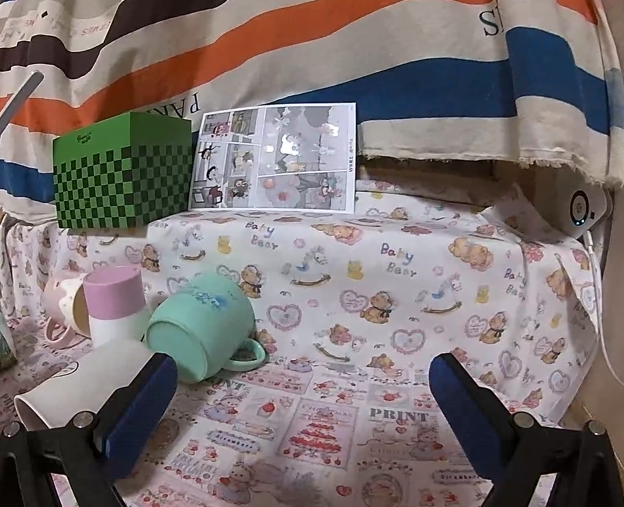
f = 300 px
Does the camera see pixel (383, 500) from a shorter distance than pixel (211, 367)?
[1] Yes [2] No
Answer: 1
At what distance from the camera does pixel (240, 278) appear?
[1] 308 mm [2] 631 mm [3] 150 mm [4] 1294 mm
Answer: 1
Camera distance of pixel (393, 303)?
[1] 816 mm [2] 284 mm [3] 481 mm [4] 1382 mm
Answer: 2
what depth is pixel (255, 189) at
[1] 387 mm [2] 743 mm
Answer: 1
Report the point-to-point distance between pixel (128, 392) and pixel (255, 189).
[1] 232 mm [2] 723 mm [3] 495 mm [4] 339 mm
Answer: 4
What margin of depth does pixel (169, 185) have over pixel (128, 392)?
[1] 405 mm [2] 281 mm
Answer: 2
Find the real distance, not the image one, between pixel (383, 500) and pixel (169, 185).
[1] 402 mm [2] 209 mm
Answer: 1
